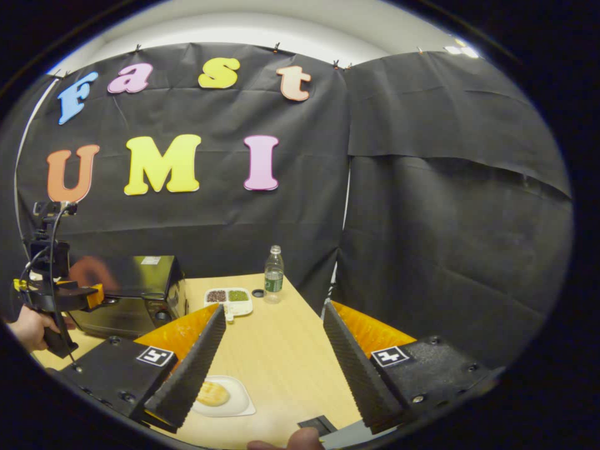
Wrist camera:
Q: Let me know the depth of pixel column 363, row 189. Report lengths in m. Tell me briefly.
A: I'd estimate 0.997m.
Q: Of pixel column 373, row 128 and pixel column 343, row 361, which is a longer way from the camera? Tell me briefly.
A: I think pixel column 373, row 128.
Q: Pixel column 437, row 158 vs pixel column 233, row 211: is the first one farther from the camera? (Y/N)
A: N
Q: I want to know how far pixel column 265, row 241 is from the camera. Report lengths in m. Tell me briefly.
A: Somewhere near 0.958m.
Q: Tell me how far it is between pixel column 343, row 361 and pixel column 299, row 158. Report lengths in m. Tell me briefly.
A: Best guess: 1.020m.
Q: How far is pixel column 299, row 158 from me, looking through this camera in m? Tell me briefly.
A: Its depth is about 0.990m.
